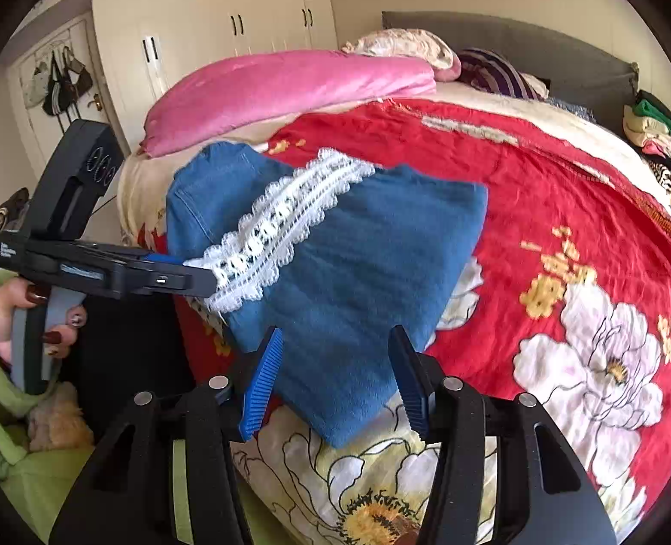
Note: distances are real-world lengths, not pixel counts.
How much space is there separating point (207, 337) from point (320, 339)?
0.096 meters

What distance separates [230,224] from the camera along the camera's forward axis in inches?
9.35

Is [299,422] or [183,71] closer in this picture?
[299,422]

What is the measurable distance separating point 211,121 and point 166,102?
10.25 inches

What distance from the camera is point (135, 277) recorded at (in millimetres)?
110

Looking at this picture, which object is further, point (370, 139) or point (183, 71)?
point (183, 71)

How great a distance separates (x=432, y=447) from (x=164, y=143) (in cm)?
82.2

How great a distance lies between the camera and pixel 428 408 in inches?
2.69

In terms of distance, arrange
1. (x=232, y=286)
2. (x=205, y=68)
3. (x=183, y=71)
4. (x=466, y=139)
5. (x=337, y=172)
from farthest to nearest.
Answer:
1. (x=183, y=71)
2. (x=205, y=68)
3. (x=466, y=139)
4. (x=337, y=172)
5. (x=232, y=286)

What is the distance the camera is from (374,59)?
0.690m

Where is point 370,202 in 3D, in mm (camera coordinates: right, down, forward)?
(27, -55, 202)

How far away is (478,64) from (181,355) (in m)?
1.753

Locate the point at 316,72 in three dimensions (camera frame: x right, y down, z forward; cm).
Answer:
(-5.6, -59.1, 62.0)

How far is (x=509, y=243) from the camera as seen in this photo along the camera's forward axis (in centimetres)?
18.4

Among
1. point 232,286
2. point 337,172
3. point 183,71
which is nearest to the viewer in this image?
point 232,286

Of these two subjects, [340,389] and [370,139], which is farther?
[370,139]

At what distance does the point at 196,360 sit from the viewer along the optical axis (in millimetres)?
177

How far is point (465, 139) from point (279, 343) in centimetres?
40.0

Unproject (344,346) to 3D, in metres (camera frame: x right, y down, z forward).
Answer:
(0.005, 0.041, 0.143)

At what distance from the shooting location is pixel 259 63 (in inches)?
24.78

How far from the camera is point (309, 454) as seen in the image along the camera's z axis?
0.116 m

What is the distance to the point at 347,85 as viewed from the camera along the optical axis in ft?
2.133

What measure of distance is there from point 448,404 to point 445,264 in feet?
0.343
